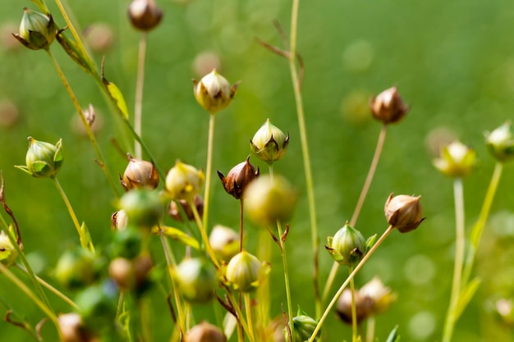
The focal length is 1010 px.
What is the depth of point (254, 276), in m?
0.16
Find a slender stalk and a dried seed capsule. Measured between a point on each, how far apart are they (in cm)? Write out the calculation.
Slender stalk: at (359, 205), depth: about 21.2 cm
Dried seed capsule: at (214, 92), depth: about 19.4 cm
Gap across the image: about 3.7 cm
Depth gap = 21.2 - 19.4 = 1.8 cm
Distance = sqrt(gap across the image^2 + depth gap^2) = sqrt(3.7^2 + 1.8^2) = 4.1 cm
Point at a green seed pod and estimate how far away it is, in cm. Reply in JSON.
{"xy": [270, 200], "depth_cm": 13.4}
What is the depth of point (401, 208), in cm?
18.1
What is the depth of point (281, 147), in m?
0.18
